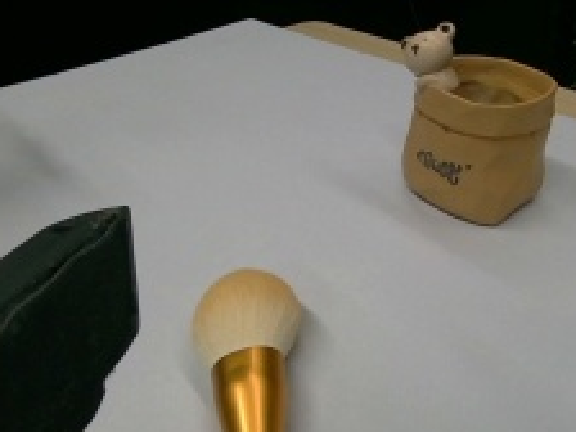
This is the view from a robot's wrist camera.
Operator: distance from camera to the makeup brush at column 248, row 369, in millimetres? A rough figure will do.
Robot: 221 mm
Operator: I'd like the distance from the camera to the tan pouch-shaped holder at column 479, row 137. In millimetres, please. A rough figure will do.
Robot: 282 mm
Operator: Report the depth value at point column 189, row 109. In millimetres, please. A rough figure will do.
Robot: 494 mm
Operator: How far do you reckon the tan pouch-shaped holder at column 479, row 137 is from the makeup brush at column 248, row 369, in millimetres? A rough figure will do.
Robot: 164 mm
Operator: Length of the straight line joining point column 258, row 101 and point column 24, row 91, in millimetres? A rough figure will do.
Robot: 245 mm
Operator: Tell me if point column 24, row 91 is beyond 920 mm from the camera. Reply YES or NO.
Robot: NO
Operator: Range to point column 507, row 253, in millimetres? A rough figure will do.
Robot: 289 mm
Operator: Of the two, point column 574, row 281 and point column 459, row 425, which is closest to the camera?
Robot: point column 459, row 425
